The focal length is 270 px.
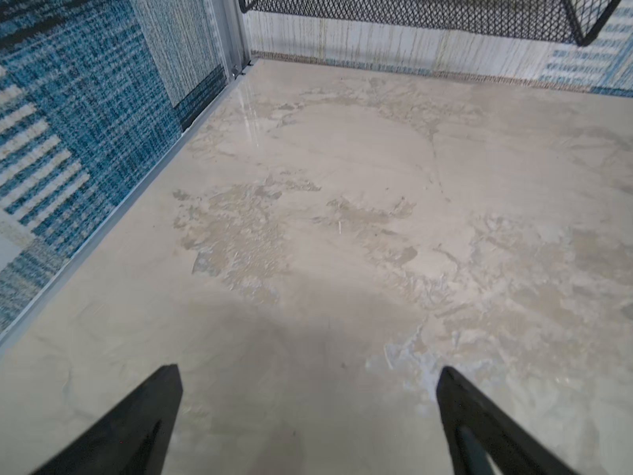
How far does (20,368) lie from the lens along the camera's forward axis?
0.161 meters

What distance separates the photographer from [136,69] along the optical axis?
11.24 inches

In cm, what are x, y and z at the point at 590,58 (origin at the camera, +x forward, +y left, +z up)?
(34.1, -34.4, 21.1)

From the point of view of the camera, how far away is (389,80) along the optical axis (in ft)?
1.173

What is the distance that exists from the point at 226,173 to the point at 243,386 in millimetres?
179

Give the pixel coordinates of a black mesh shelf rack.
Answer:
[414,12]

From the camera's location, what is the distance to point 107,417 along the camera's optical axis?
0.070 meters

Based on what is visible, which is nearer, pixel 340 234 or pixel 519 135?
pixel 340 234

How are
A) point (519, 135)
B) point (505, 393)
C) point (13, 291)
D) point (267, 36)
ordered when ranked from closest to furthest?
point (505, 393) → point (13, 291) → point (519, 135) → point (267, 36)

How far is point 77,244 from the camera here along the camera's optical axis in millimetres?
267

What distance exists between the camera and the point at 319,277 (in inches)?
7.70

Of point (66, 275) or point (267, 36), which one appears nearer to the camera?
point (66, 275)

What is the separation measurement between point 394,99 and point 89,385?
377 mm

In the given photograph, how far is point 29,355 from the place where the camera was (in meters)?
0.165

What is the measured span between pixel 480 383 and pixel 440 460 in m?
0.046

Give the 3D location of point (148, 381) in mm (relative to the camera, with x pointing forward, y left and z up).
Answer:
(83, 53, -42)

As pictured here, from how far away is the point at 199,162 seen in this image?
26.6 centimetres

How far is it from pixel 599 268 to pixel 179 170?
1.164 feet
